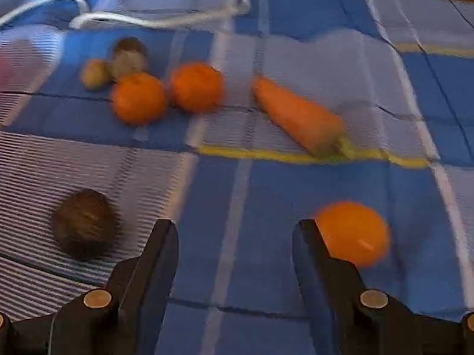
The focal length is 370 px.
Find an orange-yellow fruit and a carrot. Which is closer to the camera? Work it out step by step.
Orange-yellow fruit: pixel (194, 87), depth ≈ 26.2 cm
Carrot: pixel (303, 119), depth ≈ 23.5 cm
Comparison: 23.5 < 26.2
Answer: carrot
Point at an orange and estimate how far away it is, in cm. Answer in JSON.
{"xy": [353, 230], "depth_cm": 16.5}
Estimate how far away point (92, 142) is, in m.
0.256
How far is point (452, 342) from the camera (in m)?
0.062
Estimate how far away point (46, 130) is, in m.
0.268
